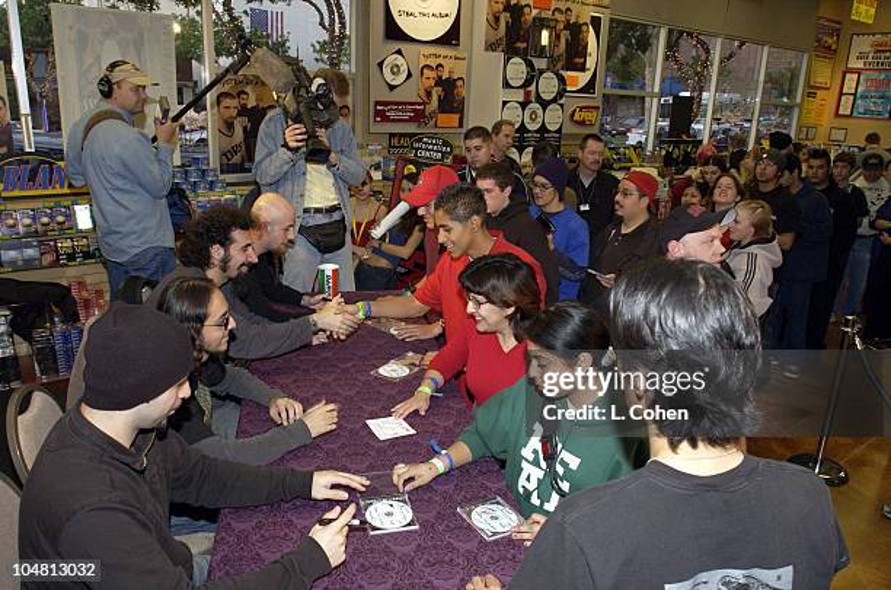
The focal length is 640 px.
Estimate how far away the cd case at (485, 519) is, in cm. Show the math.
Endpoints: (457, 508), (521, 520)
Actual size ≈ 18.6 cm
Size in the image = sqrt((521 - 457)^2 + (520 - 508)^2) = 65 px
Depth = focal length * actual size / size in the image = 640 * 18.6 / 65 = 183.1 cm
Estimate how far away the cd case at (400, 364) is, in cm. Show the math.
Endpoints: (376, 376), (423, 355)
Actual size ≈ 22.3 cm
Size in the image = sqrt((423 - 376)^2 + (376 - 355)^2) = 51 px
Depth = focal length * actual size / size in the image = 640 * 22.3 / 51 = 279.8 cm
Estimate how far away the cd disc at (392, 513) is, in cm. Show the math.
Endpoints: (364, 514), (413, 514)
Actual size ≈ 14.0 cm
Size in the image = 413 - 364 = 49 px
Depth = focal length * actual size / size in the image = 640 * 14.0 / 49 = 182.9 cm
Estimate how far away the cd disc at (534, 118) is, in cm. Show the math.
Endpoints: (533, 102), (533, 131)
Actual size ≈ 34.5 cm
Size in the image = 131 - 102 = 29 px
Depth = focal length * actual size / size in the image = 640 * 34.5 / 29 = 761.4 cm
